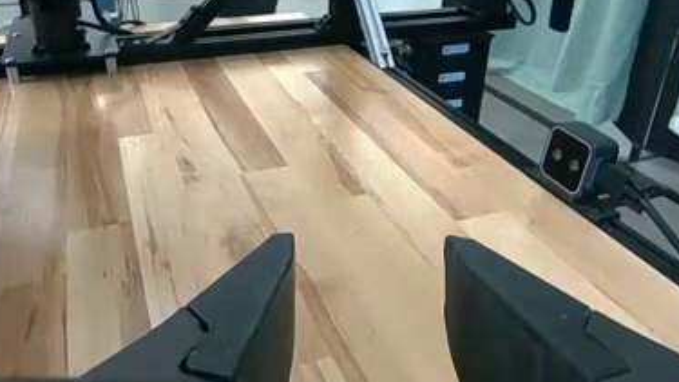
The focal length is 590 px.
what is distance of the point at (471, 31) to the camera

87.0 centimeters.

Which of the point at (426, 259) and the point at (321, 335) is the camera farther from?

The point at (426, 259).

Is distance camera to the point at (382, 366) smaller than 77 centimeters?

Yes.

Guess how far the point at (337, 218) is from the lens.

44.6 centimeters.

What distance is the point at (258, 140) from the camera at?

55.3 centimeters.

camera to the point at (373, 147) distance pls

54.5 centimeters.

Compute the norm of the vector from the point at (321, 335) to the point at (426, 259).

10.1 centimeters.

